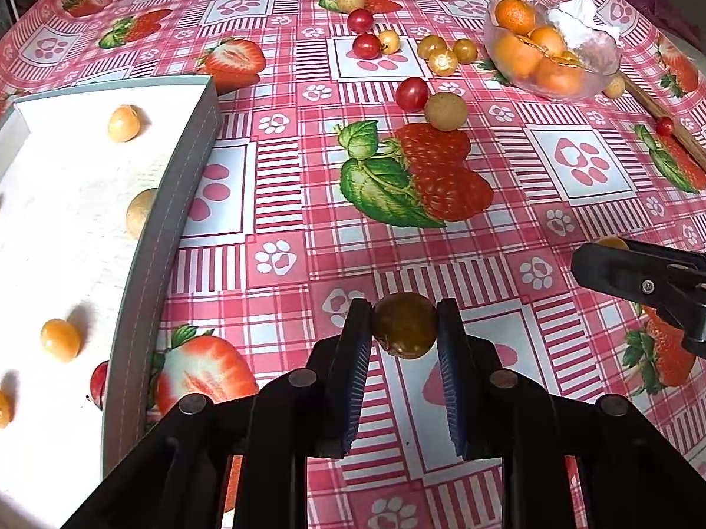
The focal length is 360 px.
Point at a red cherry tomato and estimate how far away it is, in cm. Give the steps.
Pixel: (412, 93)
Opposite edges: (404, 110), (420, 78)
Apparent size = sqrt((420 - 404)^2 + (110 - 78)^2) = 36 px
Actual size: about 2.3 cm
Distance from the camera = focal length * actual size / apparent size = 360 * 2.3 / 36 = 23.0 cm
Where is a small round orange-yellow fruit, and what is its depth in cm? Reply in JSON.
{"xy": [124, 125], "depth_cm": 17.3}
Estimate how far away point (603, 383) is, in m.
0.15
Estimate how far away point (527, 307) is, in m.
0.17
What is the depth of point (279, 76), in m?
0.24
